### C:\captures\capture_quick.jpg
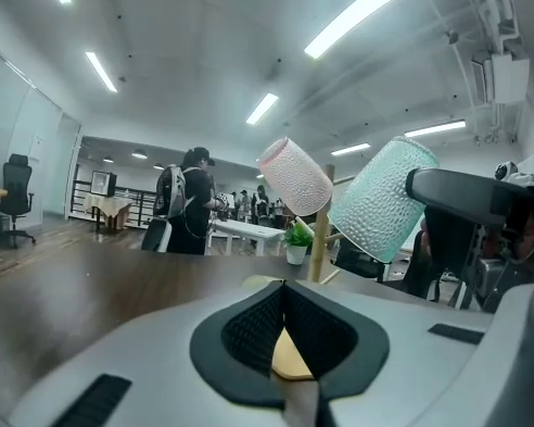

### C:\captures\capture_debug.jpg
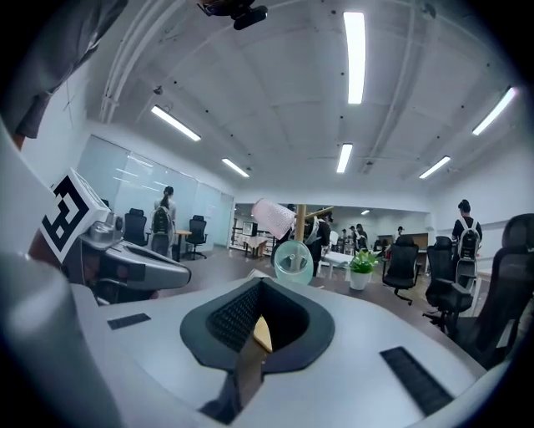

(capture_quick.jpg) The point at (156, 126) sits 3.58 m from the camera.
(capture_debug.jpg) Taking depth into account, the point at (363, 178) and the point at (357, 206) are 1.12 m apart.
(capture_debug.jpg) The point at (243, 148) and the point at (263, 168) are 1.38 m apart.
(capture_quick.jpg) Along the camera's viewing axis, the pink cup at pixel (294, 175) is 0.20 m out.
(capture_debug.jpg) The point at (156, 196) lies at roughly 2.69 m from the camera.
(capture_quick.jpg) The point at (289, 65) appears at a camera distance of 2.34 m.
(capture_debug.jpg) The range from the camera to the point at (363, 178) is 3.90 m.
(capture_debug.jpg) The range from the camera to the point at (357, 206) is 4.01 m.
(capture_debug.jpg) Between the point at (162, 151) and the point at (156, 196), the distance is 1.22 m.
